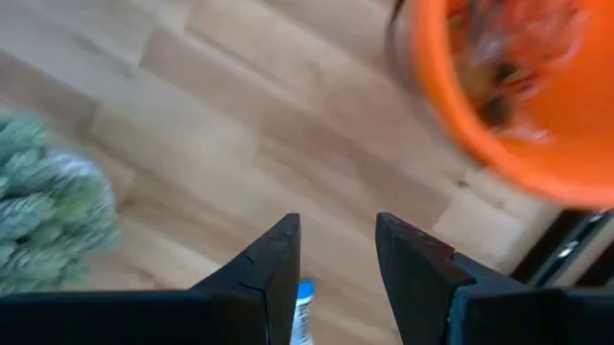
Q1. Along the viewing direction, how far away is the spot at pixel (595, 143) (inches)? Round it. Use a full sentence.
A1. The depth of the spot at pixel (595, 143) is 6 inches.

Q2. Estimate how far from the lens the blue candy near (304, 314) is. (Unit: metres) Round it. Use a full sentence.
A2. Along the camera's viewing axis, the blue candy near (304, 314) is 0.29 metres out.

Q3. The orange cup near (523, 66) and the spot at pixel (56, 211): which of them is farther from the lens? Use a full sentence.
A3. Measured from the camera, the farther of the orange cup near (523, 66) and the spot at pixel (56, 211) is the orange cup near (523, 66).

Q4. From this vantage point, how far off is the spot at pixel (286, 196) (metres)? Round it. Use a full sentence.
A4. The camera is separated from the spot at pixel (286, 196) by 0.28 metres.

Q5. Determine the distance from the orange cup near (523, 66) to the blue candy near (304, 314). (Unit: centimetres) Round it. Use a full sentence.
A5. The distance of the orange cup near (523, 66) from the blue candy near (304, 314) is about 27 centimetres.

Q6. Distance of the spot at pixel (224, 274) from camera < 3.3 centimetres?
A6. no

